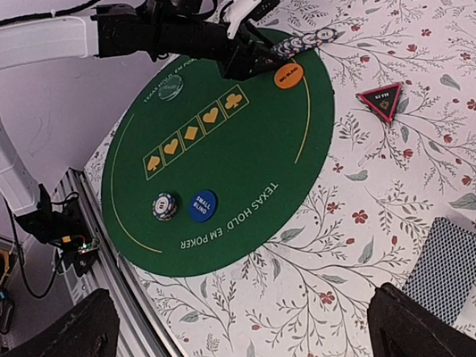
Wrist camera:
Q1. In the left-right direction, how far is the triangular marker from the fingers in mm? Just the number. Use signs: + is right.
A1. 181

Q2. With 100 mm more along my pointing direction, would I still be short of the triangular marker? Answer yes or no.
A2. yes

